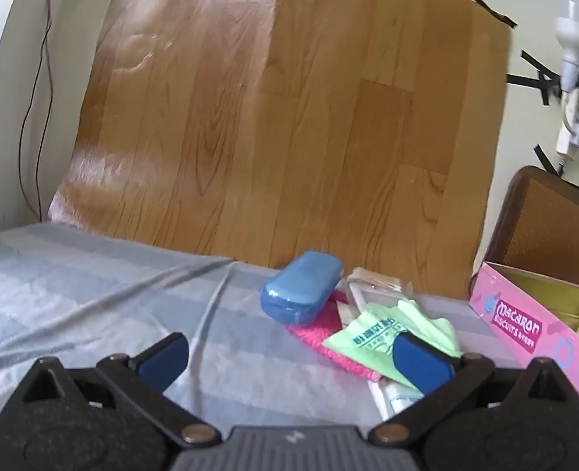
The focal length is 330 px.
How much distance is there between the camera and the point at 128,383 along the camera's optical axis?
0.073 metres

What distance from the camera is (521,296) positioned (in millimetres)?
303

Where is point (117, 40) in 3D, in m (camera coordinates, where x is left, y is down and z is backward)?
(0.315, -0.365, -0.463)

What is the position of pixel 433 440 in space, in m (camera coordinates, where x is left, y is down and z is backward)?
(-0.029, 0.040, -0.051)

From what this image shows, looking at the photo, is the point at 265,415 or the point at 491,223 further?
the point at 491,223

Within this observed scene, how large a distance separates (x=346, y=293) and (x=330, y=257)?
0.044m

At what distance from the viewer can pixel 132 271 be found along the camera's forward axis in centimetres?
34.1

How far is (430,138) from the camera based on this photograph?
0.474m

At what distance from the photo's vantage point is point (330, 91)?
46.4cm

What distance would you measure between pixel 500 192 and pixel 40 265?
2.259 ft

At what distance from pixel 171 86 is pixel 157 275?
329mm

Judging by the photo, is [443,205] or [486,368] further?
[443,205]

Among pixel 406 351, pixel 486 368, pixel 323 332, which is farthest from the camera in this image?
pixel 323 332

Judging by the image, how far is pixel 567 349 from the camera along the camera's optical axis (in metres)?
0.204

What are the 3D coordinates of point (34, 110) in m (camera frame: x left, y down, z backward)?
(0.520, -0.267, -0.480)

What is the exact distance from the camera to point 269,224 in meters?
0.507

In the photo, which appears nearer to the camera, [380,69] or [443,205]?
[380,69]

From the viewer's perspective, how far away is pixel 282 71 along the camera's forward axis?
0.461 m

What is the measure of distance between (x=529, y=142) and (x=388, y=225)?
1.061 ft

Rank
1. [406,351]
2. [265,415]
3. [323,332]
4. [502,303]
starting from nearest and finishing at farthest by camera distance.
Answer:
[406,351] < [265,415] < [323,332] < [502,303]

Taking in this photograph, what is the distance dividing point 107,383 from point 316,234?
0.450 m

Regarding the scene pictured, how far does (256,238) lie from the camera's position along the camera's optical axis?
0.501 m

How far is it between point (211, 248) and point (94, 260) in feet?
0.603
